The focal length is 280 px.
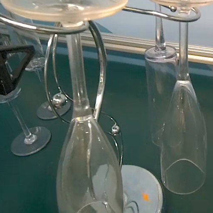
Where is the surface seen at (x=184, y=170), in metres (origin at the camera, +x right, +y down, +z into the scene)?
(0.088, 0.068, 0.317)

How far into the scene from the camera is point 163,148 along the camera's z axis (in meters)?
0.320

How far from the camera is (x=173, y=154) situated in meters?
0.311

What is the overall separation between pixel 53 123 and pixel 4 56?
0.221 metres

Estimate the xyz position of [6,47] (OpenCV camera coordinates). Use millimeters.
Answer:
(-139, -86, 491)

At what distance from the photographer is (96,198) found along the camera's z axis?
0.248 metres

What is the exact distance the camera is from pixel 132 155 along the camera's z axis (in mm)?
546

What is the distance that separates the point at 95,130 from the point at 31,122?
485mm

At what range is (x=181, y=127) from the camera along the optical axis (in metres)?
0.294

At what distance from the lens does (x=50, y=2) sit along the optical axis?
176 mm

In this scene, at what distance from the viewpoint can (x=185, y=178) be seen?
1.055 feet

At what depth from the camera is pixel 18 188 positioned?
1.826 feet

